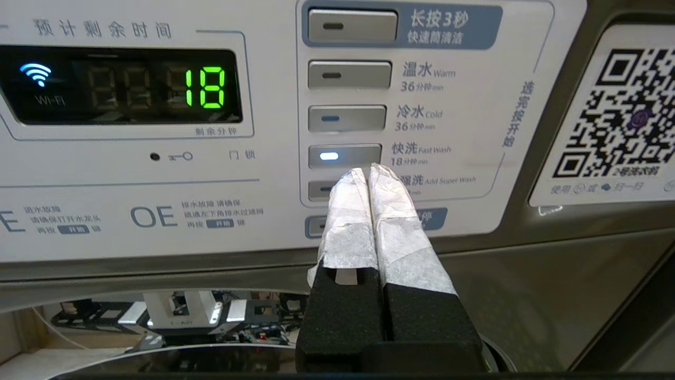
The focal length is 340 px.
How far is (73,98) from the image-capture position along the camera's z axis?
11.5cm

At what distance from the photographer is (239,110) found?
4.91 inches

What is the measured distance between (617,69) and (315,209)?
14.3cm

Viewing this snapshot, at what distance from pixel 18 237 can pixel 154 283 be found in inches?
2.19

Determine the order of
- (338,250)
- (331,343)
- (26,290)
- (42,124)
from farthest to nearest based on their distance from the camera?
(26,290) → (42,124) → (338,250) → (331,343)

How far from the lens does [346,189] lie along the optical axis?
112 millimetres

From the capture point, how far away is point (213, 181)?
140 mm

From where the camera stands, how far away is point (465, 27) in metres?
0.120

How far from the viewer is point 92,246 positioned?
149 mm

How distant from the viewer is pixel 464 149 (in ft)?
0.490

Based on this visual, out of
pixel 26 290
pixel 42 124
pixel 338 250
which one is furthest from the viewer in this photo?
pixel 26 290

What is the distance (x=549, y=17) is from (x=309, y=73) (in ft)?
0.289

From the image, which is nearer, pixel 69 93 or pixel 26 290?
pixel 69 93

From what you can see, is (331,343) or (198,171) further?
(198,171)

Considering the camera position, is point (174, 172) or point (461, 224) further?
point (461, 224)

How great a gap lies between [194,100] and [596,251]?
0.245 metres

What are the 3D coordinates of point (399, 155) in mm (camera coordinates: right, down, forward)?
(25, -15, 146)

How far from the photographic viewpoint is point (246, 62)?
116 mm

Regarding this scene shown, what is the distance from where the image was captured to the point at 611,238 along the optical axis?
0.691 feet

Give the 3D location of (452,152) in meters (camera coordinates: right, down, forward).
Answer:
(0.048, -0.017, 0.149)

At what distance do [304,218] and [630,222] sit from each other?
197 mm

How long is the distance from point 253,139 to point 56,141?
69mm

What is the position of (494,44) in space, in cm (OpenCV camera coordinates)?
(5.6, -5.3, 12.5)
